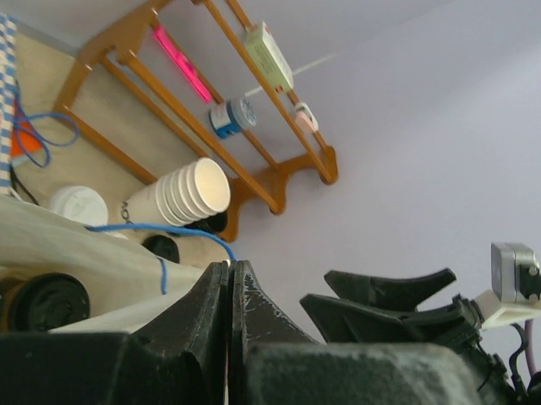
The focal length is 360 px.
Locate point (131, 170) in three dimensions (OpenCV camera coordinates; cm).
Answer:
(-26.5, -6.0, 67.7)

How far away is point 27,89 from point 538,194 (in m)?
0.893

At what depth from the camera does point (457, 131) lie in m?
0.760

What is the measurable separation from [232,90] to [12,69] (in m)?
0.414

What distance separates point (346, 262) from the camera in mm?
838

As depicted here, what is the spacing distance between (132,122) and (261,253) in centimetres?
44.4

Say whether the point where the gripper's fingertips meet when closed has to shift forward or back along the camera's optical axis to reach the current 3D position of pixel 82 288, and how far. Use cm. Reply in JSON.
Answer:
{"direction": "forward", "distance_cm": 26.2}

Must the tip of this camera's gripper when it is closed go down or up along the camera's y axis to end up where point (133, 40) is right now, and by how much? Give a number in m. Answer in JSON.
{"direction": "up", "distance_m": 0.271}

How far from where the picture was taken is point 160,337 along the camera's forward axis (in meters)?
0.071

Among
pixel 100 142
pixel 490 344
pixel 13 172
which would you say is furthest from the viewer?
pixel 490 344

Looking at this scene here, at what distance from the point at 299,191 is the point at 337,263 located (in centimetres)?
19.7

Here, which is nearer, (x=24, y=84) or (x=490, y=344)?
(x=24, y=84)

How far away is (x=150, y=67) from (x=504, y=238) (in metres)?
0.719

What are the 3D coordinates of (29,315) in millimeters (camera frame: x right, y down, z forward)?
(-247, 115, 354)

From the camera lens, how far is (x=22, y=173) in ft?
1.612

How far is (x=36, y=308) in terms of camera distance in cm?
36.2

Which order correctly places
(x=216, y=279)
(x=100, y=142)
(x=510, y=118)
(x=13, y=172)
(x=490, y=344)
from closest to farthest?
(x=216, y=279) → (x=13, y=172) → (x=100, y=142) → (x=490, y=344) → (x=510, y=118)

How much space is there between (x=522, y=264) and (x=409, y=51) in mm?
672

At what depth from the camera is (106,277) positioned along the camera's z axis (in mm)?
418

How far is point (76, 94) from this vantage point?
0.574 metres

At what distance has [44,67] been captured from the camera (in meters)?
0.568

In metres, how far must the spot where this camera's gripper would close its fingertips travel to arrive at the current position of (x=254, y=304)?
0.054

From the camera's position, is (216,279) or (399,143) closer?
(216,279)

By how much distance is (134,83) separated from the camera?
28.95 inches

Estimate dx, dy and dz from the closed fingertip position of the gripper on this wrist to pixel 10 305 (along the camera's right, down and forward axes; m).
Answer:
(-0.252, 0.079, 0.208)

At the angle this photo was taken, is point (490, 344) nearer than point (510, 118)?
Yes

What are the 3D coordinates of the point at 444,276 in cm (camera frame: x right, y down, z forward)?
(16.4, 7.0, 35.1)
